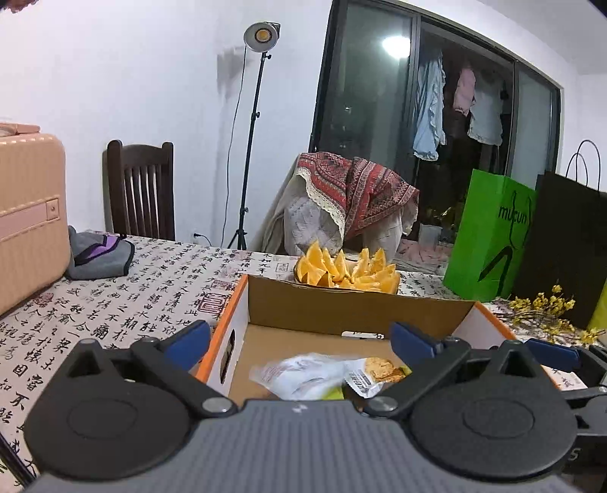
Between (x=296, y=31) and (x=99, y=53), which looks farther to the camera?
(x=296, y=31)

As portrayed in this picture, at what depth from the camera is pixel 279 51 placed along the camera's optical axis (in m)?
1.452

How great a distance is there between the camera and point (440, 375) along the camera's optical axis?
70mm

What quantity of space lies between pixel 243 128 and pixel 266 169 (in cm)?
28.9

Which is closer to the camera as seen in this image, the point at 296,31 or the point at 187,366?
the point at 187,366

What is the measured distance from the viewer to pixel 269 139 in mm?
1607

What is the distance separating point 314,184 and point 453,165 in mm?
2358

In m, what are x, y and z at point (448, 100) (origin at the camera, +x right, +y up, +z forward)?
(1.427, 1.474, 2.183)

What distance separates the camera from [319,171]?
3.628 feet

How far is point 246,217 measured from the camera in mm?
1698

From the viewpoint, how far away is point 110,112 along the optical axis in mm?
578

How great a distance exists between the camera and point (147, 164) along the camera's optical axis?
81.7 centimetres

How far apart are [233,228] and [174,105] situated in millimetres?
898

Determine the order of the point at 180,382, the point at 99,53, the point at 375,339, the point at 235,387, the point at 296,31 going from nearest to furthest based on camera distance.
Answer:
the point at 180,382 → the point at 235,387 → the point at 375,339 → the point at 99,53 → the point at 296,31

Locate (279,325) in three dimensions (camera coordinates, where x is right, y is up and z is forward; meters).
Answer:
(-0.028, -0.093, 0.355)

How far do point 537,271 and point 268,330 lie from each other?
1.931 ft

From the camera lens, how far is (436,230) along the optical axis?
10.637ft

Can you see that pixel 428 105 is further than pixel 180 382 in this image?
Yes

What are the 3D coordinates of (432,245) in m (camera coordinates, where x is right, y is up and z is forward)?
(1.630, 0.091, 3.274)

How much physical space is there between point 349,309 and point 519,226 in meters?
0.440

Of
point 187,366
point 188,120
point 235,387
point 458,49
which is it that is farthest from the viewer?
point 458,49

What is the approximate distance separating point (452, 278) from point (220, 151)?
1536 mm

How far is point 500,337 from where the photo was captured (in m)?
0.278
